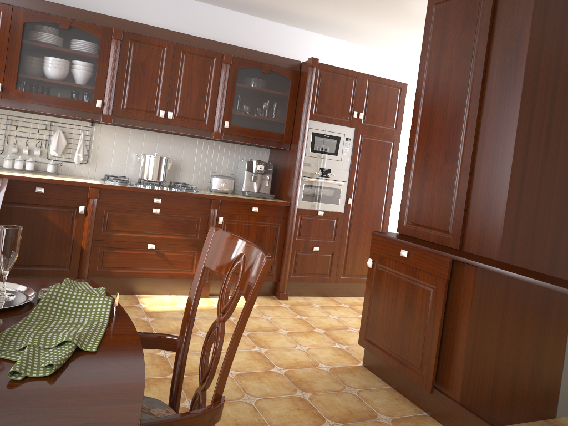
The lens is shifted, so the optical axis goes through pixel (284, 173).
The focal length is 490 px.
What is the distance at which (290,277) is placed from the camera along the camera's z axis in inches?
166

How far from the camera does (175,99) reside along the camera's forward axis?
3809 mm

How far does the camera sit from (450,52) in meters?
2.68

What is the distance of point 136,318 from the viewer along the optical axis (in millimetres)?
3177

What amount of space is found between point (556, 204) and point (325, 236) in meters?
2.17

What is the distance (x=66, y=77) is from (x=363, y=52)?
9.44 ft

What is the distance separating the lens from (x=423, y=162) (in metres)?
2.78

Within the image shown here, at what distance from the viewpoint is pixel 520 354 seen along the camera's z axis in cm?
238

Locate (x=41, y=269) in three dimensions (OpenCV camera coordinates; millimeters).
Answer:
(-1674, 660, 3390)

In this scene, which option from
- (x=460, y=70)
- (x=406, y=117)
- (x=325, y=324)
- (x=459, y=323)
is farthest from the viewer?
(x=406, y=117)

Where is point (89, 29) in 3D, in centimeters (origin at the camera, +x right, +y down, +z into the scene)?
(-140, -104, 352)

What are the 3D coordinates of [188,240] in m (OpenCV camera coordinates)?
(-0.74, 0.52, 3.80)

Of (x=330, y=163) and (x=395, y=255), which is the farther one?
(x=330, y=163)

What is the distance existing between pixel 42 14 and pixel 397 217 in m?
3.85

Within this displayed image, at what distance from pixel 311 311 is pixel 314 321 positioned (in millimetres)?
248

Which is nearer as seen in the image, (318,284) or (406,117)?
(318,284)

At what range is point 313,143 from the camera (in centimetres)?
422

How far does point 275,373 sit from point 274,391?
21 cm

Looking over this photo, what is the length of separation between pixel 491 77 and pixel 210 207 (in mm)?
2261

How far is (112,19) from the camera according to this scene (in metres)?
3.60

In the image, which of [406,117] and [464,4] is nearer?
[464,4]

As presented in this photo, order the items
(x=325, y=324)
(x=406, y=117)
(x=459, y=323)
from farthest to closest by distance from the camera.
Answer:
(x=406, y=117) > (x=325, y=324) > (x=459, y=323)

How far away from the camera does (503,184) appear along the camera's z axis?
2298 millimetres
